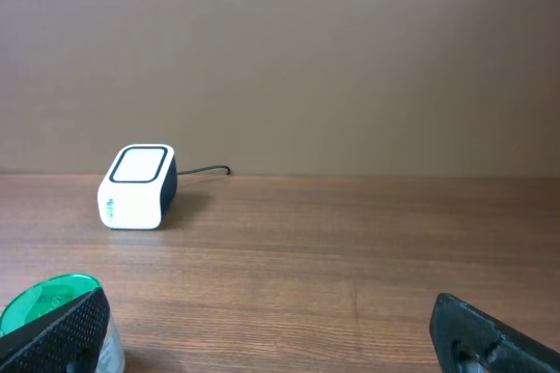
**Destination is the green-lidded jar. Moving the small white scanner there: closer to the camera or farther from the camera?**
closer

**Assuming the gripper stays put, which way should the small white scanner be moved to align with it? Answer left or right.**
right

**Does the green-lidded jar show up to the right of the hand in the frame?**
no

**Relative to the photo, should the small white scanner be pushed down or up so it arrives at the green-lidded jar?**
down

